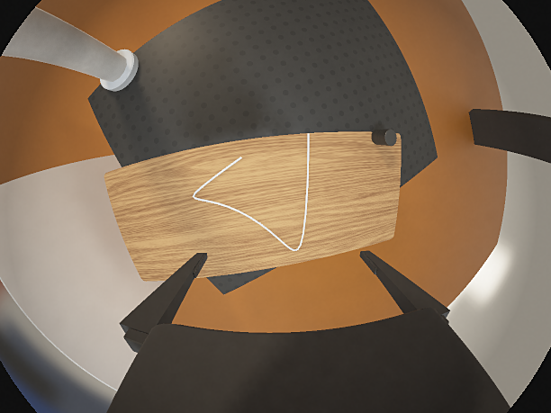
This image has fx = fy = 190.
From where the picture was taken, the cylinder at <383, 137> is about 12.7 in away.
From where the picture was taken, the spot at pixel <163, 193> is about 13.1 in away.
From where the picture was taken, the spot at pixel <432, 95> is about 46.4 in away.
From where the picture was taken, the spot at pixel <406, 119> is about 14.4 in away.
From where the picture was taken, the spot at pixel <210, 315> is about 59.3 in away.
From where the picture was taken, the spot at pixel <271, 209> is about 14.9 in away.
